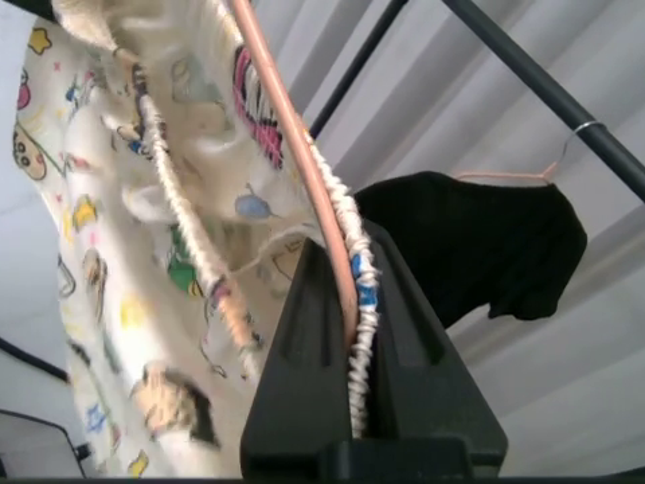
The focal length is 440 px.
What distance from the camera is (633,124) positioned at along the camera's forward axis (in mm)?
815

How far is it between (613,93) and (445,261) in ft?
1.699

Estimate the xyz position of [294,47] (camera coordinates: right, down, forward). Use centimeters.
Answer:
(-9.2, -64.4, 142.8)

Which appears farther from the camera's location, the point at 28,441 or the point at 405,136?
the point at 405,136

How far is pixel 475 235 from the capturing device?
0.625 m

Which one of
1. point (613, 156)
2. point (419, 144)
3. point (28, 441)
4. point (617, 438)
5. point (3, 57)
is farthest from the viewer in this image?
point (3, 57)

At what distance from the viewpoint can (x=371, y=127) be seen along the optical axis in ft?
4.250

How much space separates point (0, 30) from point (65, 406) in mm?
1495

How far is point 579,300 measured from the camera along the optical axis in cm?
96.1

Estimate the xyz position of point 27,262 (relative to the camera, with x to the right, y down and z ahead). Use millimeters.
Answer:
(-838, 59, 1190)

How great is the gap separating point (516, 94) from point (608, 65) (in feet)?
0.605

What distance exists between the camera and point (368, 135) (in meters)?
1.315

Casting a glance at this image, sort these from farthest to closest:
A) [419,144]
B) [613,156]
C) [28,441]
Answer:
[419,144], [28,441], [613,156]

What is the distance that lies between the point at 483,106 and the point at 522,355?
0.621m

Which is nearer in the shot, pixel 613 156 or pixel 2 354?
pixel 613 156

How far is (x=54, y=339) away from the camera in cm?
110.8

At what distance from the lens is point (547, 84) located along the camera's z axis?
1.723ft

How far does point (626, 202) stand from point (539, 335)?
0.366 meters

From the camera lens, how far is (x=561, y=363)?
1018 mm

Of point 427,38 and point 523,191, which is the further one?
point 427,38

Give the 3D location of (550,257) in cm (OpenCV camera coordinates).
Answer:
(32.8, 2.2, 63.1)

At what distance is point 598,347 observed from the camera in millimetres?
952

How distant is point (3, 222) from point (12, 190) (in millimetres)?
124
